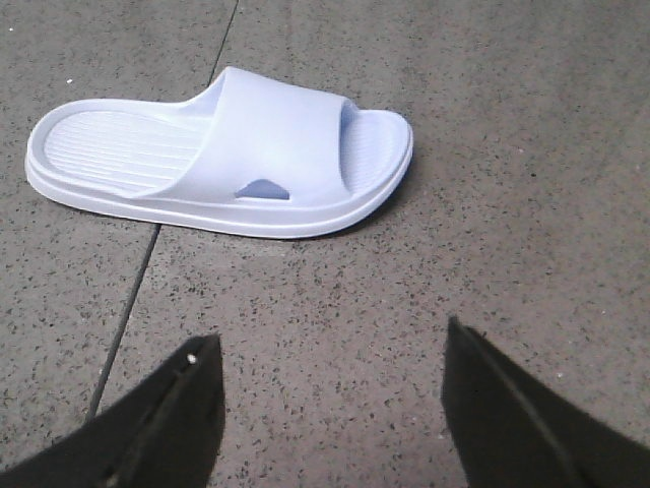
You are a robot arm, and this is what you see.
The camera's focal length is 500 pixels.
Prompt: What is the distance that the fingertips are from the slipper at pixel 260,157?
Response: 18.4 cm in a straight line.

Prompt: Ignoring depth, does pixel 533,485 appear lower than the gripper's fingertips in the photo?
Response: Yes.

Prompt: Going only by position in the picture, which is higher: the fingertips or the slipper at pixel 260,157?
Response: In the picture, the slipper at pixel 260,157 appears higher than the fingertips.

